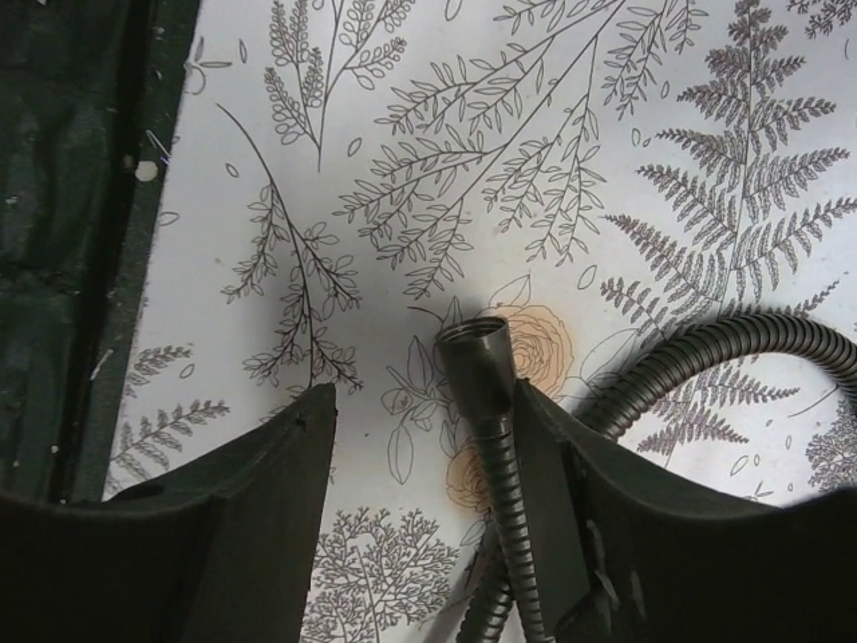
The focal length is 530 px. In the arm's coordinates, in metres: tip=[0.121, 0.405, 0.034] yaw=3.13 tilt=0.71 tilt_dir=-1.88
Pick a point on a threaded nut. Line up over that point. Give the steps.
Threaded nut: at (476, 351)
Spot straight below the gripper: (410, 376)
Gap right in the picture ≈ 0.015 m
Gap up in the picture ≈ 0.012 m
Picture right, in the arm's axes = (cos(yaw), sin(yaw)) = (cos(3.13), sin(3.13)) = (-1.000, 0.012)
Picture up, in the arm's axes = (-sin(yaw), cos(yaw)) = (-0.012, -1.000)
Move = gap right × picture right + gap up × picture up = 0.015 × (-1.000, 0.012) + 0.012 × (-0.012, -1.000) = (-0.015, -0.012) m
Target = tip + move = (0.121, 0.405) + (-0.015, -0.012) = (0.106, 0.393) m
Length of the move = √((-0.015)² + (-0.012)²) = 0.019 m
Lined up to begin with (within 0.02 m)? 0.019 < 0.02, so yes
